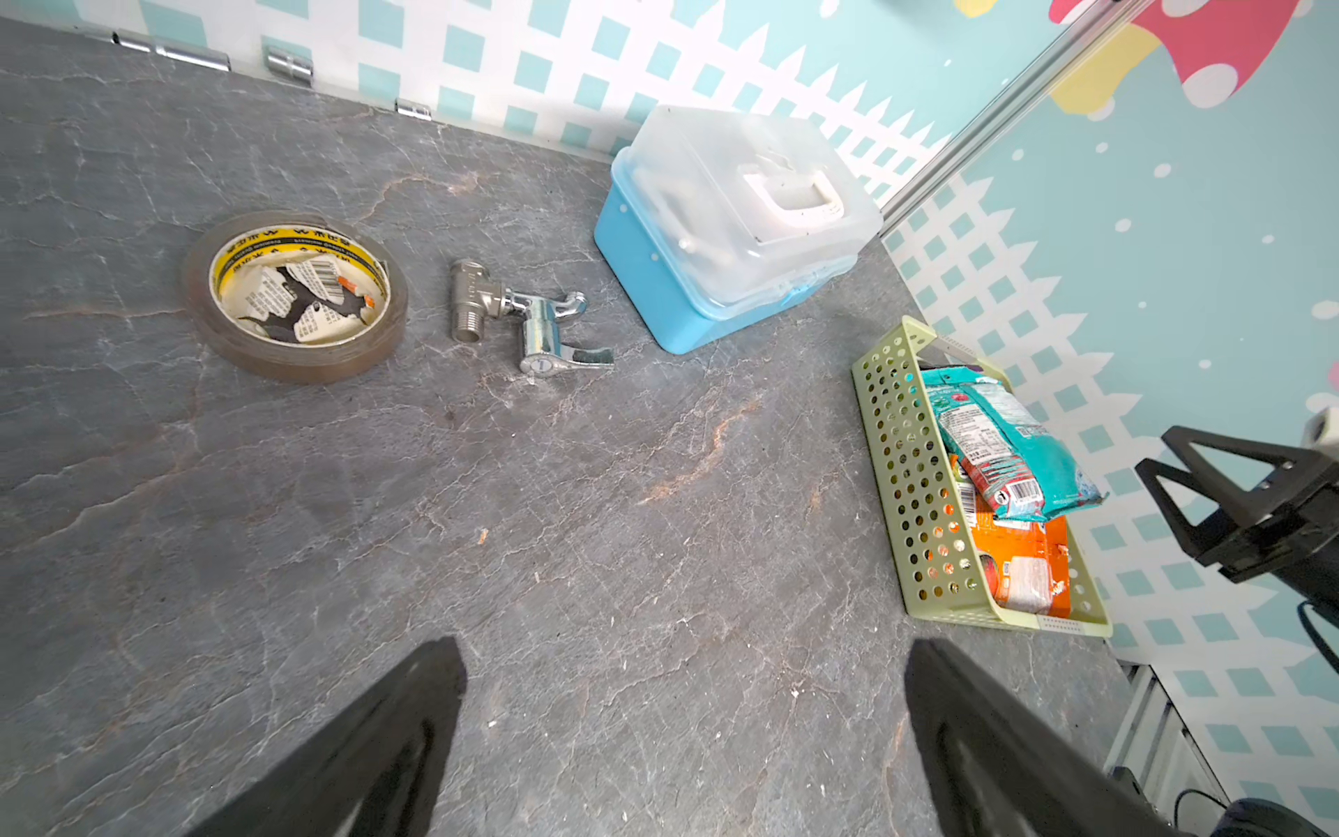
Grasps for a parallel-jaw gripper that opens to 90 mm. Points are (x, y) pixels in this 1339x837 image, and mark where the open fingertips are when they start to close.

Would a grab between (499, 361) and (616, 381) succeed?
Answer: Yes

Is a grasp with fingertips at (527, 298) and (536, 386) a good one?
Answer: Yes

